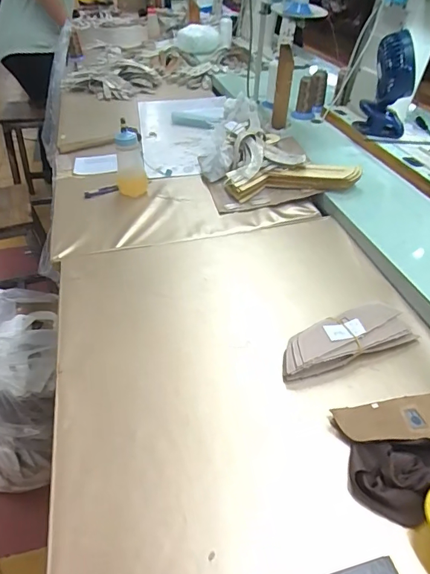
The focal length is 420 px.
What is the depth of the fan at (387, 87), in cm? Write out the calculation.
Edges: (401, 29), (377, 138)
True span ≈ 26.8 cm
Span in pixels = √((401 − 377)² + (138 − 29)²) = 112 px
Distance from the camera = focal length × true span / span in pixels = 420 × 26.8 / 112 = 100.5 cm
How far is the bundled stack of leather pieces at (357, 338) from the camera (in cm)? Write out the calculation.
Edges: (282, 371), (408, 326)
True span ≈ 18.4 cm
Span in pixels = √((408 − 282)² + (371 − 326)²) = 134 px
Distance from the camera = focal length × true span / span in pixels = 420 × 18.4 / 134 = 57.7 cm
